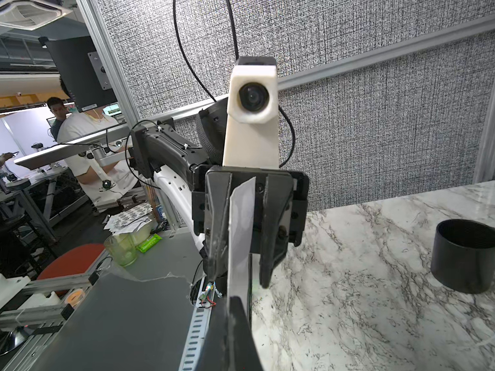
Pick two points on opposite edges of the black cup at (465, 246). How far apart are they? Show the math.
Physical size ~ 12.8 cm
Endpoints: (454, 289), (473, 221)
Size in the image = sqrt((473 - 454)**2 + (289 - 221)**2) = 71 px
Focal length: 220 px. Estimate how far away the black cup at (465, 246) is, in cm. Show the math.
Distance from the camera = focal length * physical size / size in the image = 220 * 12.8 / 71 = 39.7 cm
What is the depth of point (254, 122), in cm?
14.8
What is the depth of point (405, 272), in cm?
47.0
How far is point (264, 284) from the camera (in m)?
0.133
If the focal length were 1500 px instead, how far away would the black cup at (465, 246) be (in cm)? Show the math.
Distance from the camera = focal length * physical size / size in the image = 1500 * 12.8 / 71 = 270.4 cm
